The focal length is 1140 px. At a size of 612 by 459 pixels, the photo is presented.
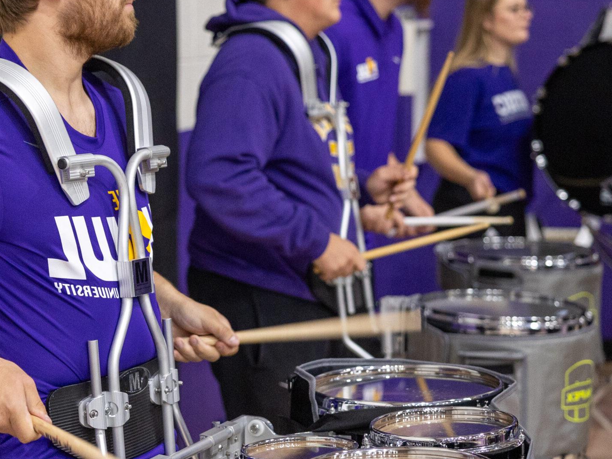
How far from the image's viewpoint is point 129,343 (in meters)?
1.50

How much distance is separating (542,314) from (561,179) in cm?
186

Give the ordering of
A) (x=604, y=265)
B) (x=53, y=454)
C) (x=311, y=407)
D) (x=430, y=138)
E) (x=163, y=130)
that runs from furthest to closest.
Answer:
(x=604, y=265)
(x=430, y=138)
(x=163, y=130)
(x=311, y=407)
(x=53, y=454)

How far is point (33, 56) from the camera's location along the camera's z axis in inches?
60.1

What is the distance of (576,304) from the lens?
269cm

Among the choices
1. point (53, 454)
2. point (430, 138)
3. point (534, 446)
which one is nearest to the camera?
point (53, 454)

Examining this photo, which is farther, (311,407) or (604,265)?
(604,265)

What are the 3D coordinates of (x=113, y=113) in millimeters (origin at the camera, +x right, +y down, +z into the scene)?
(-278, -167, 1628)

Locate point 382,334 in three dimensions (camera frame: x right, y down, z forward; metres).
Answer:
(0.17, 0.23, 2.56)

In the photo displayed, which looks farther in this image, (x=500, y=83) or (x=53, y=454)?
(x=500, y=83)

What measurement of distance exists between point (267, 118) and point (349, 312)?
0.50 m

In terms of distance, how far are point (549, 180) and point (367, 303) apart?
6.44ft

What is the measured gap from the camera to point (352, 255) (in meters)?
2.43

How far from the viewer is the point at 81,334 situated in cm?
145

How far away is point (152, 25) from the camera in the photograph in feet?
10.5

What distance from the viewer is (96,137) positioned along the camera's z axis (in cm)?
155

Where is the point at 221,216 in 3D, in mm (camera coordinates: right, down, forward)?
(-175, -27, 2340)

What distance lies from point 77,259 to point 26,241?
0.23ft

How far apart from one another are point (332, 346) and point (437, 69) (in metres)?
3.18

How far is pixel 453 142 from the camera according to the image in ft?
13.7

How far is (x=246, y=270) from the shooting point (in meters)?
2.50

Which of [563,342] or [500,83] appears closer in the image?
[563,342]

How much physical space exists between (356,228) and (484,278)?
738mm
